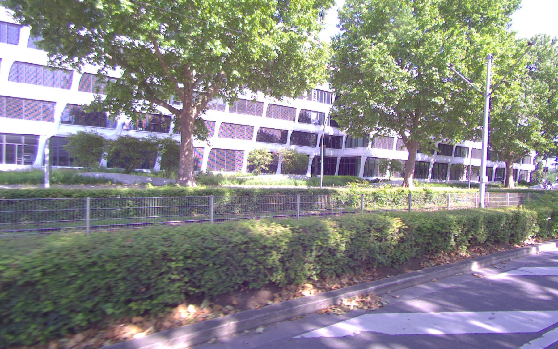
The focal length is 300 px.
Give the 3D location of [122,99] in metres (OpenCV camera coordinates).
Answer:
(-10.56, -4.88, 20.64)

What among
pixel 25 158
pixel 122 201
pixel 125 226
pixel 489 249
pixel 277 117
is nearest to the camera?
pixel 489 249

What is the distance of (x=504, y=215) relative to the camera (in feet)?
21.9

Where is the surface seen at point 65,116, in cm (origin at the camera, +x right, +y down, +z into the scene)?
(-2318, -604, 3324)

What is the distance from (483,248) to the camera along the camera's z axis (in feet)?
20.6

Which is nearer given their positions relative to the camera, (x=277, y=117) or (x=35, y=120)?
(x=35, y=120)

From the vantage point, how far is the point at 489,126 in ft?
134

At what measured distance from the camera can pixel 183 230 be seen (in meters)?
7.60

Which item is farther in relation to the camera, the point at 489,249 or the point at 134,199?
the point at 134,199

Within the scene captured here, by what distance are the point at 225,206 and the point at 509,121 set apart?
4367 cm

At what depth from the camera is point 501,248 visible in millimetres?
6374

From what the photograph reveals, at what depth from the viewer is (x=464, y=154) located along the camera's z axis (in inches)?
2482

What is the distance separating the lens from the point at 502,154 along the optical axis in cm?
4917

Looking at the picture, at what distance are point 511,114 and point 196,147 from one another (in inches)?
1663

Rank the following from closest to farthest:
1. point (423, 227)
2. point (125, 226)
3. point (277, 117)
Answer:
point (423, 227)
point (125, 226)
point (277, 117)

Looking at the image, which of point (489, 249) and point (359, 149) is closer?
point (489, 249)

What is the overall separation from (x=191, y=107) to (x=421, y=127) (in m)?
23.6

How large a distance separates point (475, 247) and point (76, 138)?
91.0 feet

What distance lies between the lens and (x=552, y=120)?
40.0 meters

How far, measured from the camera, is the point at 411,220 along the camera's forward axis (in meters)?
5.01

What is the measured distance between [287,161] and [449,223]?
30347 millimetres

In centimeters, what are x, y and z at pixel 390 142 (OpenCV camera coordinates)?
(1885, -528, 5121)

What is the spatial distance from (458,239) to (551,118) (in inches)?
1887
